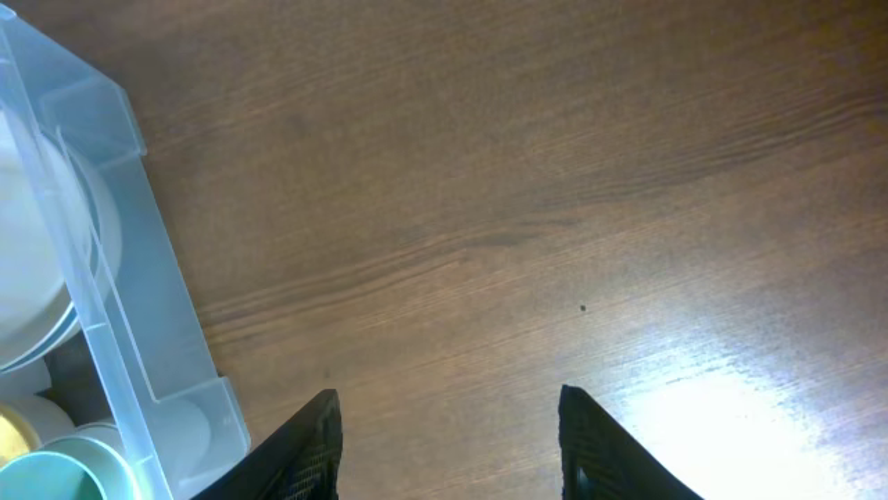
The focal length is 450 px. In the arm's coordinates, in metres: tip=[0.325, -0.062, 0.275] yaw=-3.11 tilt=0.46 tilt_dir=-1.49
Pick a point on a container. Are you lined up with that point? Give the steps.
Container: pixel (63, 103)
Where the gripper would land: (450, 300)
Gap right in the picture ≈ -0.291 m
Gap up in the picture ≈ 0.150 m
Picture right, in the arm's axes = (cos(yaw), sin(yaw)) = (cos(-3.11), sin(-3.11)) = (-1.000, -0.032)
Picture up, in the arm's axes = (-sin(yaw), cos(yaw)) = (0.032, -1.000)
Move = gap right × picture right + gap up × picture up = -0.291 × (-1.000, -0.032) + 0.150 × (0.032, -1.000) = (0.296, -0.141) m
Goal = tip + move = (0.325, -0.062) + (0.296, -0.141) = (0.621, -0.203) m
Distance to move = √(0.296² + (-0.141)²) = 0.328 m
Lined up (within 0.02 m)? 0.328 ≥ 0.02, so no
